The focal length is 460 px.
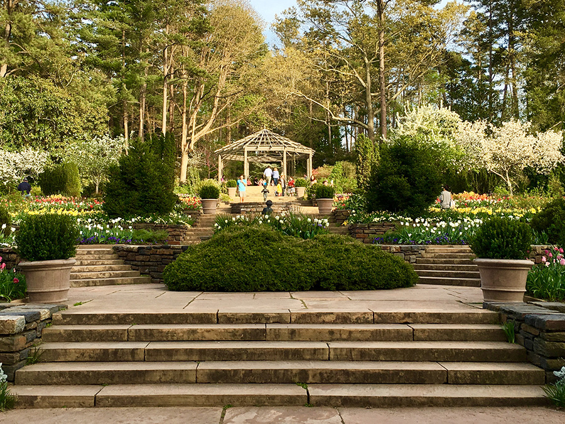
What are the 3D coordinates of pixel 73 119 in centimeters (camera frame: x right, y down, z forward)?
(-1144, -507, 2449)

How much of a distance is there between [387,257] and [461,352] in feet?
9.75

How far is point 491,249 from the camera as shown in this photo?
5.30m

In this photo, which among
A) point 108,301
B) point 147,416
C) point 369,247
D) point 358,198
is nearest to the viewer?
point 147,416

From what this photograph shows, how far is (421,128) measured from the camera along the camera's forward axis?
2505cm

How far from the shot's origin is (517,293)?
5.22 metres

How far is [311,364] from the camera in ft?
13.9

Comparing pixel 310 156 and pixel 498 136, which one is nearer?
pixel 498 136

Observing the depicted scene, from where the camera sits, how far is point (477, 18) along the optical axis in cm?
2727

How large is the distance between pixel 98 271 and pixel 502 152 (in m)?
17.9

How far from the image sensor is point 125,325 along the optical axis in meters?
4.78

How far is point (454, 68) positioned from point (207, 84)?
19918 millimetres

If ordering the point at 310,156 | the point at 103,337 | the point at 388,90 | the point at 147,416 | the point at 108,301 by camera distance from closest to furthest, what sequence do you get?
the point at 147,416 < the point at 103,337 < the point at 108,301 < the point at 310,156 < the point at 388,90

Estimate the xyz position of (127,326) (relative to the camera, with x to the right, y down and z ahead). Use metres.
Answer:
(-1.63, 1.20, 4.74)

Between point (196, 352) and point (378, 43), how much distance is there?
26163 millimetres

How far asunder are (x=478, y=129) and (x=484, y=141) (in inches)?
147

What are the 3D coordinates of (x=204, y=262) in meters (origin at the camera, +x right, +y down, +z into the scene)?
(-1.19, 0.78, 6.93)

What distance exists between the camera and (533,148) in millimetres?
20620

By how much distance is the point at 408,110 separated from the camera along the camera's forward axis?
29552 millimetres

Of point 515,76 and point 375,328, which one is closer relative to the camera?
point 375,328

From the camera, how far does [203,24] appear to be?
25646 mm

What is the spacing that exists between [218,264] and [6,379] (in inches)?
133

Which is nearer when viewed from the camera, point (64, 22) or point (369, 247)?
point (369, 247)
